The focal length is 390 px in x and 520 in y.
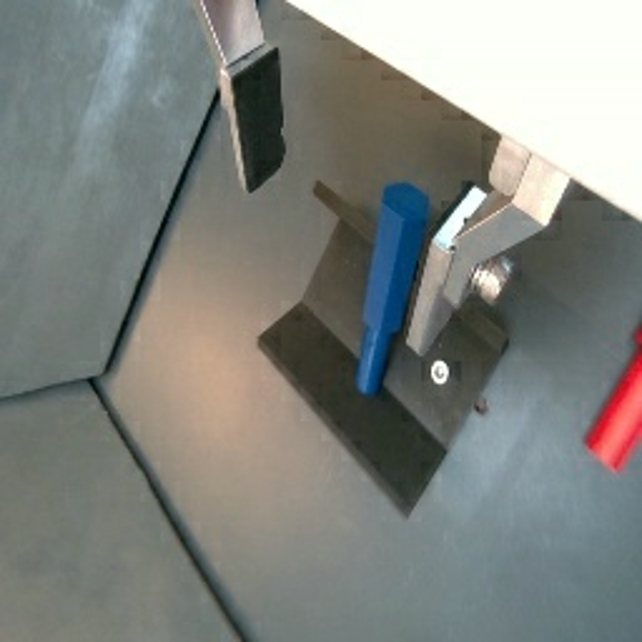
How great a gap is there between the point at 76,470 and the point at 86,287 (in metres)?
0.119

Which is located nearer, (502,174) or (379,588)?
(502,174)

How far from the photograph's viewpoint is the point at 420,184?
0.247 metres

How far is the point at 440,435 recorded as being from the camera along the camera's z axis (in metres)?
0.226

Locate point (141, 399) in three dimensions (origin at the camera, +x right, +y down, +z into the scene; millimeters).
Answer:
(-154, 53, 348)

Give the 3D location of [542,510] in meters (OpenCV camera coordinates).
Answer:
(0.122, 0.076, 0.207)

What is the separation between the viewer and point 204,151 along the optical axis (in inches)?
13.07

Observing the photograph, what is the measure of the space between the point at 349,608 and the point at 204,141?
0.291 meters

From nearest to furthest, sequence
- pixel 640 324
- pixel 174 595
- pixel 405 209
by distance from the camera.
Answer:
pixel 405 209 → pixel 640 324 → pixel 174 595

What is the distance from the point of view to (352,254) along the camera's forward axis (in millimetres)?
258

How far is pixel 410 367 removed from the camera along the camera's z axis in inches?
9.30

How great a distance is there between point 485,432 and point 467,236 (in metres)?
0.150

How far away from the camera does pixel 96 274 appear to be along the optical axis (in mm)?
340

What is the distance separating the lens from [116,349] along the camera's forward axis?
0.368m

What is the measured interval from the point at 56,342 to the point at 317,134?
0.883 feet

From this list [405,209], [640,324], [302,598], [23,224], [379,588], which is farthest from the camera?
[23,224]

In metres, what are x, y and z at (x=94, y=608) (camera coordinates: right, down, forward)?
(-0.160, 0.157, 0.282)

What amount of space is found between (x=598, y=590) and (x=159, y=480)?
1.008 feet

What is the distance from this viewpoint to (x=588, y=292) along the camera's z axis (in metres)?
0.203

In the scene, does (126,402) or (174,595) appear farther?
(126,402)

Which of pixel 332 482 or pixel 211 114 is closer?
pixel 332 482

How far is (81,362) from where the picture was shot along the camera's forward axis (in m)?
0.357

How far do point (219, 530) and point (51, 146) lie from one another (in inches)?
10.44
